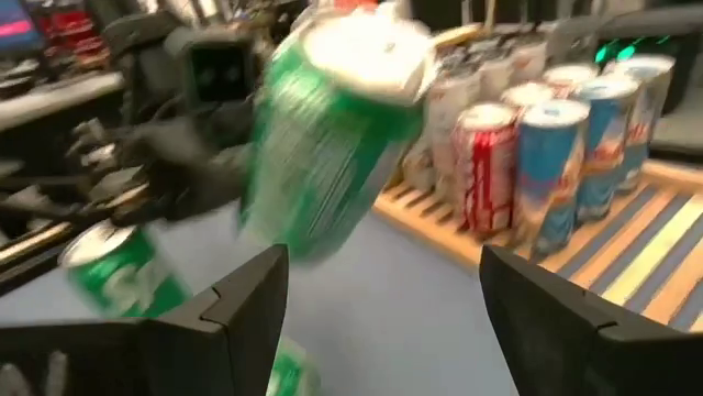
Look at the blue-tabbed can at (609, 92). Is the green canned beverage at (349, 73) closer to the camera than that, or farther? closer
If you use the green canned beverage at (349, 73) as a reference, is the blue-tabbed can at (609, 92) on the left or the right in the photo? right
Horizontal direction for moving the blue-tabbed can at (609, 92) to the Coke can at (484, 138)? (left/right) left
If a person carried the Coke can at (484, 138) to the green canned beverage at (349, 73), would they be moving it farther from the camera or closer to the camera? closer
